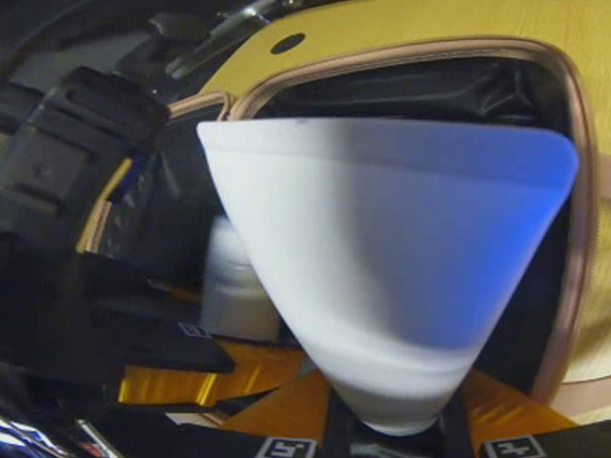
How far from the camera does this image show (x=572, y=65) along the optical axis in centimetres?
9.3

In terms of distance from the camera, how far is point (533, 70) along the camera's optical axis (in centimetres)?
11.7

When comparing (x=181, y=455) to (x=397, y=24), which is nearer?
(x=181, y=455)

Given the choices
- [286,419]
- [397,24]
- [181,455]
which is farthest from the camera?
[397,24]

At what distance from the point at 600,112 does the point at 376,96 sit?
0.149m

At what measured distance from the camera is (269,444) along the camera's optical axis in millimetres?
70

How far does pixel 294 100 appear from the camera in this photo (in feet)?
0.652

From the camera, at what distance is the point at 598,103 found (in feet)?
0.418

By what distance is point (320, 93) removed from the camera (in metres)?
0.190

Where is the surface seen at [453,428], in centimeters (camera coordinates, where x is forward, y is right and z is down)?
(7.5, 4.2, 7.0)

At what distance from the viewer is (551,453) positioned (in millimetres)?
43

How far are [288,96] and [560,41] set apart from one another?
219 millimetres

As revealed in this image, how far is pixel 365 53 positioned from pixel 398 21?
144mm

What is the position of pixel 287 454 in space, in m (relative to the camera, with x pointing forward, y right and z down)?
(0.066, -0.010, 0.066)

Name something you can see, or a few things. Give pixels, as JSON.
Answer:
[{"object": "white tube", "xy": [388, 265]}]

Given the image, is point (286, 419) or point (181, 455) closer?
point (181, 455)

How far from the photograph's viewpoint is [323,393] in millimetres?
108

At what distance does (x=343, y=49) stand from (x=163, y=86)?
1.168ft
